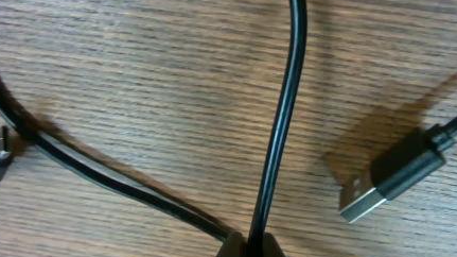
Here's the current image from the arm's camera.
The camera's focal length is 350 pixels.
<question>How long would the plug at (411, 159) be if I held it up to a ruler? A rough figure will do. Tell me briefly.</question>
<answer>I'd guess 3 cm.</answer>
<question>Do you know how wide the plug at (411, 159) is? A rough figure will do. Tell me briefly.</question>
<answer>Approximately 1 cm.</answer>
<question>depth from camera for the plug at (411, 159)
A rough figure will do. Tell me briefly.</question>
<answer>The camera is 8 cm from the plug at (411, 159).</answer>
